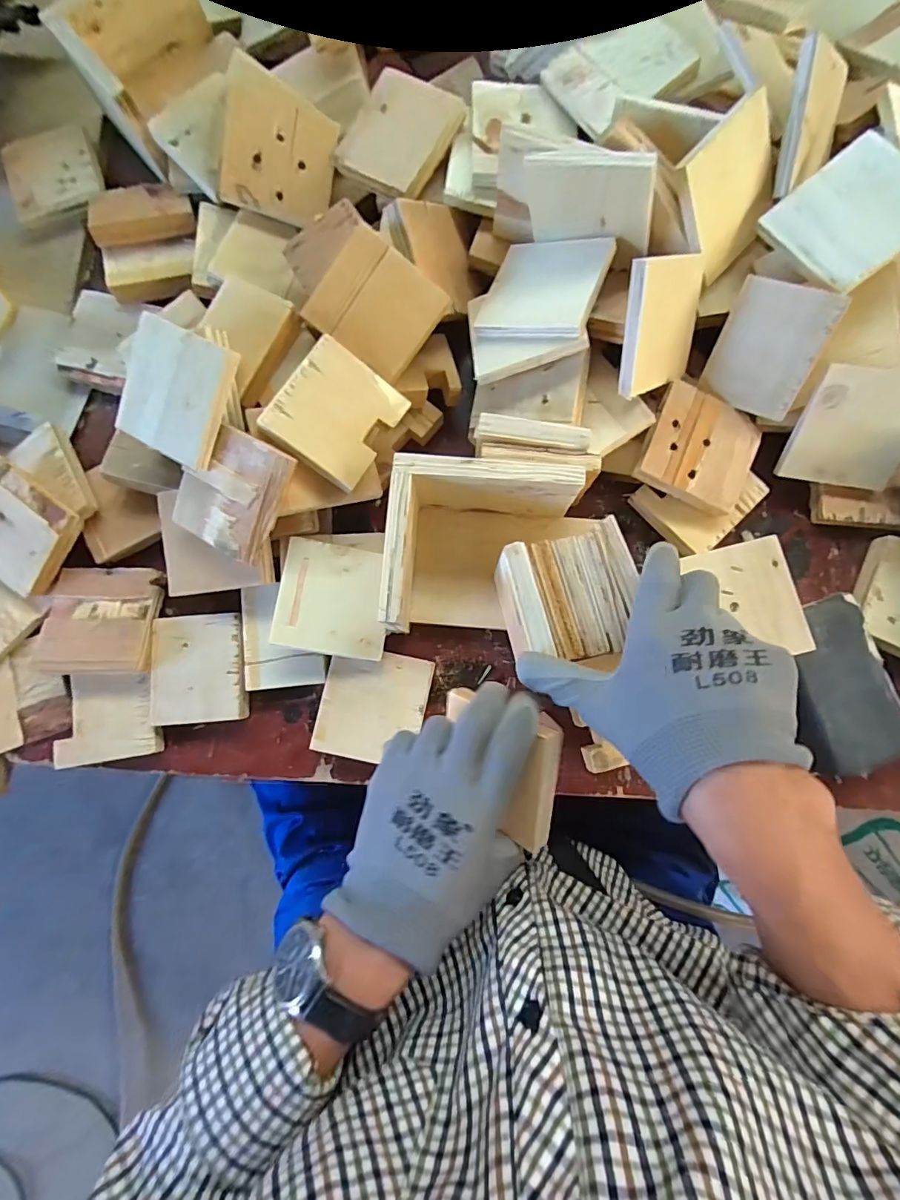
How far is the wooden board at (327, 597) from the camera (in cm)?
41.5
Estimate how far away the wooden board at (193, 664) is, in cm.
42.4
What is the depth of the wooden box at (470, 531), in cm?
40.7
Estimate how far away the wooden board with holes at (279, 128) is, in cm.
44.1
